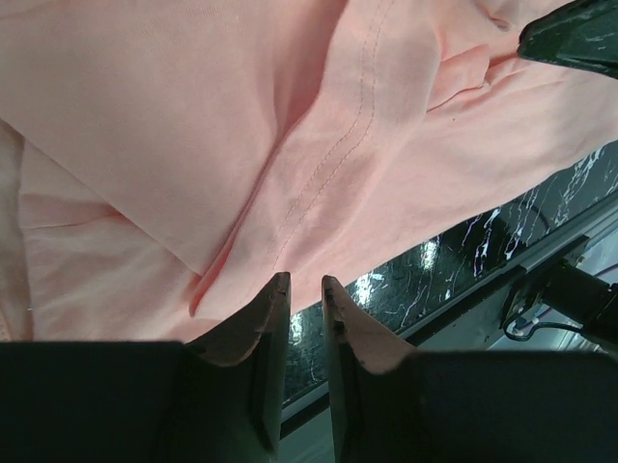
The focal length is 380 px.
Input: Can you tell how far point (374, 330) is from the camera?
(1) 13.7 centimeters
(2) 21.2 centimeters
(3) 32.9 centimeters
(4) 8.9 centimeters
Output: (4)
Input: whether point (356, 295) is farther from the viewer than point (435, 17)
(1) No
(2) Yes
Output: (2)
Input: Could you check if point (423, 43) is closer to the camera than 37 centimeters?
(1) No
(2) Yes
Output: (2)
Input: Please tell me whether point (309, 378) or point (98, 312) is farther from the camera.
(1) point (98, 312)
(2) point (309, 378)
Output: (2)
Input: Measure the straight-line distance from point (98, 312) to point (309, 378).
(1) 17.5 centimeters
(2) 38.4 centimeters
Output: (1)
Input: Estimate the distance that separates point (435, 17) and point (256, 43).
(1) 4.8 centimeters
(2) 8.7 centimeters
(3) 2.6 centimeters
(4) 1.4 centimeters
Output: (2)
